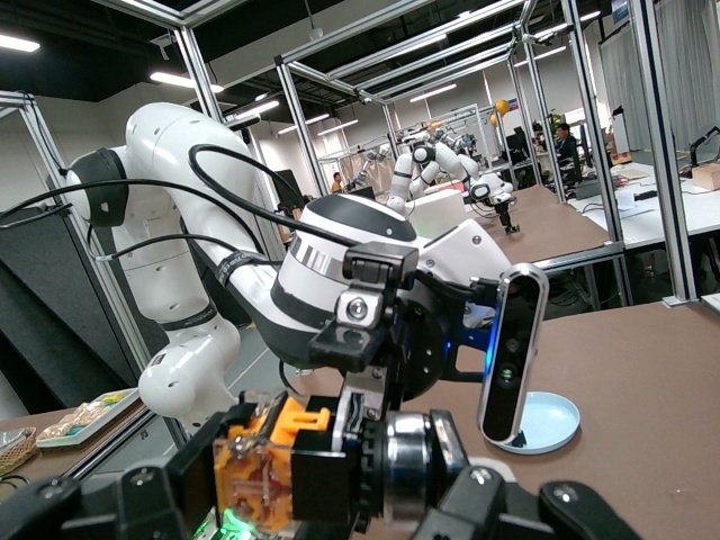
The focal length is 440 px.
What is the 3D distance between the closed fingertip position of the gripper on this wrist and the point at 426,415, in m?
0.039

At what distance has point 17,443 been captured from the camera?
147.2 centimetres

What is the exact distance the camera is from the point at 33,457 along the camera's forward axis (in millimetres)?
1456

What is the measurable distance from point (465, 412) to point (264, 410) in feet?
3.094

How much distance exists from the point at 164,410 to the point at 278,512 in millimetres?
674

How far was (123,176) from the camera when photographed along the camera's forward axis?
0.545 metres

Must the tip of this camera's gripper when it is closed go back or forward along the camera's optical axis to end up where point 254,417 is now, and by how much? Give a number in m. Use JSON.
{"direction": "back", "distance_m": 0.030}

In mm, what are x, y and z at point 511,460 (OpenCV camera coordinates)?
(276, 352, 805)

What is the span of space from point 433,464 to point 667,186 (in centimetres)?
129.7

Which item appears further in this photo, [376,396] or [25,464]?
[25,464]

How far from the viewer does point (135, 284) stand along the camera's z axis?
2.319ft

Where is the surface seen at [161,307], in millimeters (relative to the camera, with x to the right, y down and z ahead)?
(-333, 59, 717)

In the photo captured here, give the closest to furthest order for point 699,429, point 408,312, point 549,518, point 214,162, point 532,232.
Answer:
point 549,518 → point 408,312 → point 214,162 → point 699,429 → point 532,232

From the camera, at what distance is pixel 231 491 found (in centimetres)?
12.4

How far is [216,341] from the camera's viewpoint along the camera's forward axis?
2.547 ft

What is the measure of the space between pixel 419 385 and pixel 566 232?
7.975 feet

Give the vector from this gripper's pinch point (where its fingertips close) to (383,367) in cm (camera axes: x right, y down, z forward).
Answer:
(2.0, -1.9, 2.4)

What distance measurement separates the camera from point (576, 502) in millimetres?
99

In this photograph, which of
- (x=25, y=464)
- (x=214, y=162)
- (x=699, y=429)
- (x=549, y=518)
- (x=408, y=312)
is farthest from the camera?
(x=25, y=464)

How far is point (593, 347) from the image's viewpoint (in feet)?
3.630

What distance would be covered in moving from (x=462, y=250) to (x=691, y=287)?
1232 millimetres

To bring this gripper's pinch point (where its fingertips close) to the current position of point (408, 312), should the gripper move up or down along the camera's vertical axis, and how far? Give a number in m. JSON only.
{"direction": "up", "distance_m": 0.037}

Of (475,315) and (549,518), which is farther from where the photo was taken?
(475,315)

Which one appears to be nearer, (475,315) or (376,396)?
(376,396)

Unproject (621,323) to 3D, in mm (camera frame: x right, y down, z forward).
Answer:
(707, 141, 1180)

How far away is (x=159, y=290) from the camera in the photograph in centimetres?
70.6

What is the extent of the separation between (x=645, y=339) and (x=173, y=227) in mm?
1089
